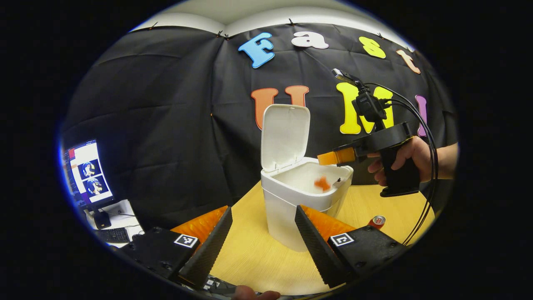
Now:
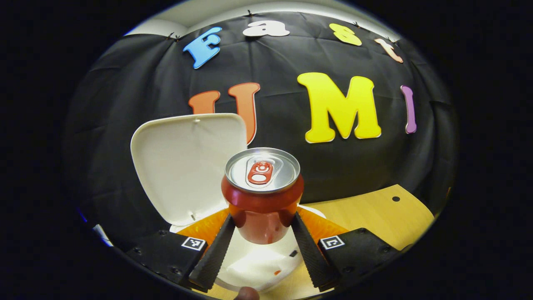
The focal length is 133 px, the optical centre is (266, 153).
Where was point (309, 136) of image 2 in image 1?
[342, 128]
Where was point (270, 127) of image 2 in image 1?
[316, 119]
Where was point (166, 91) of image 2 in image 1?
[227, 83]
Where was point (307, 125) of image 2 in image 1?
[342, 120]
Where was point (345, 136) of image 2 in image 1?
[368, 131]
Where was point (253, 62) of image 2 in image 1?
[302, 69]
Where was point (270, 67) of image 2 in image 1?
[316, 75]
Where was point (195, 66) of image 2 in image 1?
[253, 66]
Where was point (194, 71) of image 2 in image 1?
[253, 69]
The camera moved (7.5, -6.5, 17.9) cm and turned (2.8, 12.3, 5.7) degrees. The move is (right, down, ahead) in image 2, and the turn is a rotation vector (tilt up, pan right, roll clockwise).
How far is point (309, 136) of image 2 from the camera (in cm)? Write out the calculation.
In image 1: (342, 128)
Lens distortion: too large to triangulate
Estimated depth ≈ 45.4 cm
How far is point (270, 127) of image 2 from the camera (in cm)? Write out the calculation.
In image 1: (316, 119)
Lens distortion: too large to triangulate
Estimated depth ≈ 46.5 cm
